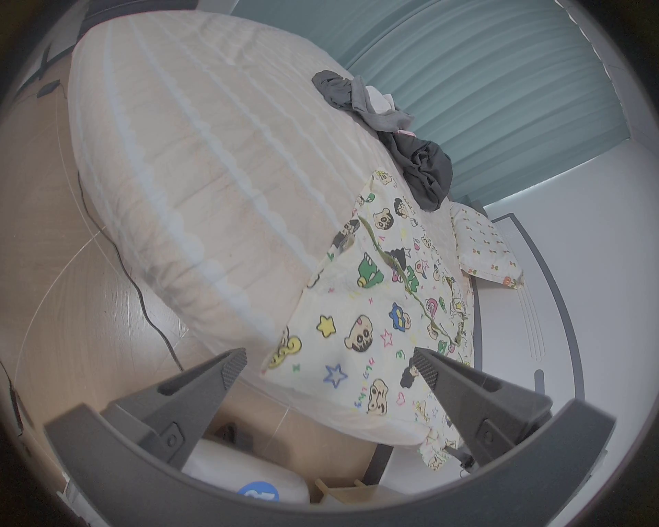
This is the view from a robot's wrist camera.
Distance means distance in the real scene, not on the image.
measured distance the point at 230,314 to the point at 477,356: 37 in
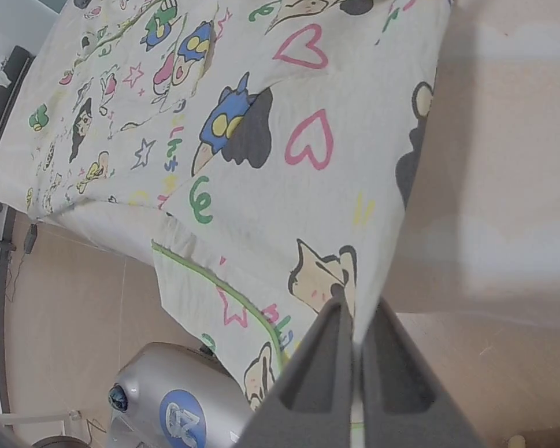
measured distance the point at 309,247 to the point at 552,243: 3 in
